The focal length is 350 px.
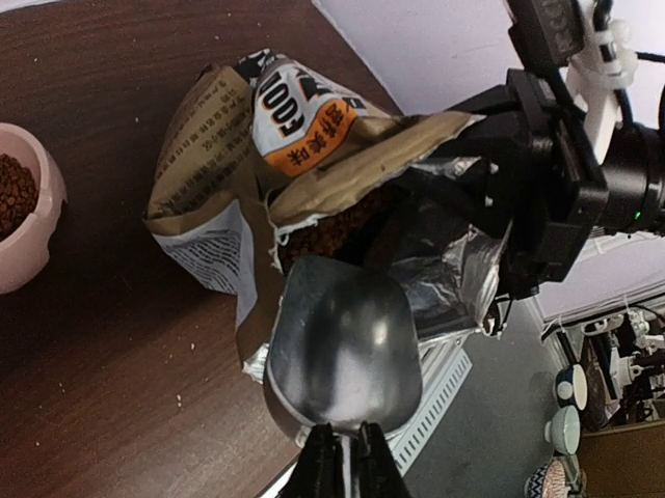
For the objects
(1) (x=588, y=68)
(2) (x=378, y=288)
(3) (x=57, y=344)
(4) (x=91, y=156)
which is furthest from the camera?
(4) (x=91, y=156)

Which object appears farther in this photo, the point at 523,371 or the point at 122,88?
the point at 523,371

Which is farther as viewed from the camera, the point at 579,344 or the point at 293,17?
the point at 579,344

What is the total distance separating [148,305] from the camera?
0.957ft

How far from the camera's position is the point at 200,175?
0.217 metres

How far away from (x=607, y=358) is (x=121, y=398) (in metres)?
1.425

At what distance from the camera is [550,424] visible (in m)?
0.601

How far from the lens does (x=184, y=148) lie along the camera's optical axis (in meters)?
0.212

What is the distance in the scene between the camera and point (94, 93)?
313 mm

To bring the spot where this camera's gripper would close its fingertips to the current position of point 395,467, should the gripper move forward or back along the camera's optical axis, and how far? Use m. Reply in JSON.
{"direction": "back", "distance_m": 0.024}

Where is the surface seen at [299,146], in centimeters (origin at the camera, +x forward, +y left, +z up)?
(17.3, 2.2, 5.8)

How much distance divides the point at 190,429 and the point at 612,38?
1.238 ft

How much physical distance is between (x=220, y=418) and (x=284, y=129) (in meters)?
0.263

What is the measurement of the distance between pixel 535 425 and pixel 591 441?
2532 millimetres

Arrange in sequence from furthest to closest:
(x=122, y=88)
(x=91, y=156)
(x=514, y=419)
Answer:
(x=514, y=419)
(x=122, y=88)
(x=91, y=156)

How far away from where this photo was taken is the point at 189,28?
431 millimetres

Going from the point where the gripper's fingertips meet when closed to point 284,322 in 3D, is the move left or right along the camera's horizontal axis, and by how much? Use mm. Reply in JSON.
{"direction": "left", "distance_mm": 23}

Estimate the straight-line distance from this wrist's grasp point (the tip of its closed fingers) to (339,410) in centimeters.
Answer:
1.7

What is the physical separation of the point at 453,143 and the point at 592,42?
73 millimetres

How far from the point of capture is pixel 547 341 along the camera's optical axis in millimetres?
731

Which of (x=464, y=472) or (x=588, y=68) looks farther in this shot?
(x=464, y=472)

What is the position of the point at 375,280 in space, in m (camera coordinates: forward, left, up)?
(0.158, -0.015, -0.010)

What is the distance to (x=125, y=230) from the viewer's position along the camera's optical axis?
0.300 m

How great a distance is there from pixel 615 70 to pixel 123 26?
56.8cm

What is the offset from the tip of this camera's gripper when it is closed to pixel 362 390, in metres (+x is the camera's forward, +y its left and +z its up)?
(0.025, -0.006, 0.006)

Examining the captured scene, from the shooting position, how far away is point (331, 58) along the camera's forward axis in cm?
61.3

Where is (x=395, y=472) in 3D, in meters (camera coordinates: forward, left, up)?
(0.067, -0.012, -0.047)
